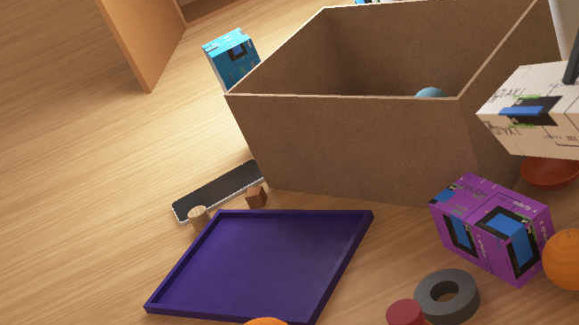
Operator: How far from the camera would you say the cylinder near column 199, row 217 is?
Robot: 1122 mm.
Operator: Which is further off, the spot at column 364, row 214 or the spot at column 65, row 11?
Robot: The spot at column 65, row 11.
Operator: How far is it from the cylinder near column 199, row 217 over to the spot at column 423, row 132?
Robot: 390 mm.
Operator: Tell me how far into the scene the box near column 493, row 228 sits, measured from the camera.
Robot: 785 mm.
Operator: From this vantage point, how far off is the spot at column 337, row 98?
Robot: 941 mm.
